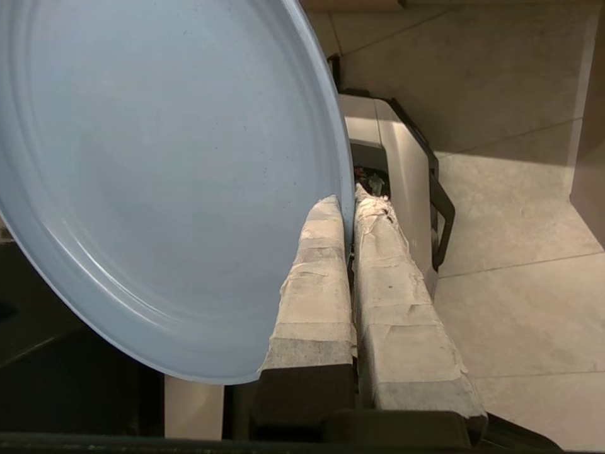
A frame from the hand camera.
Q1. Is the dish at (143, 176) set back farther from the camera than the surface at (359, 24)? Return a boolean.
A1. false

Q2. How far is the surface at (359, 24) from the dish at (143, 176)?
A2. The dish at (143, 176) lies at a distance from the surface at (359, 24) of about 100.9 centimeters.

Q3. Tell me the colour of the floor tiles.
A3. The floor tiles are beige.

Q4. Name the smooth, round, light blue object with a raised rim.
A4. It is a plate.

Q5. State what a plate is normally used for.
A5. A plate is normally used for serving or holding food.

